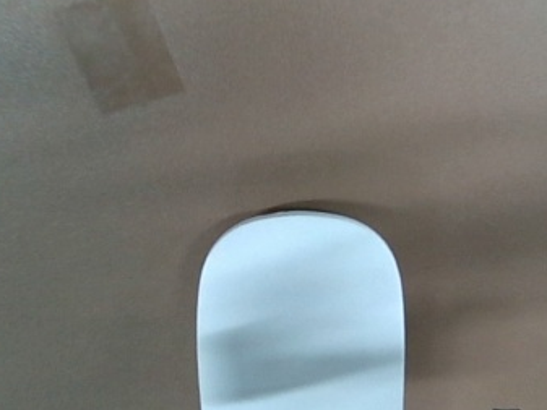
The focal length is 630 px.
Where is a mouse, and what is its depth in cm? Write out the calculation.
Pixel: (302, 383)
Edges: (197, 368), (404, 368)
Apparent span = 404 - 197 = 207 px
Actual span ≈ 6.1 cm
Depth = focal length · actual span / apparent span = 630 · 6.1 / 207 = 18.6 cm
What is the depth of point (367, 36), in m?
0.163
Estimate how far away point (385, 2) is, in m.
0.160
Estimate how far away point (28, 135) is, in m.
0.170
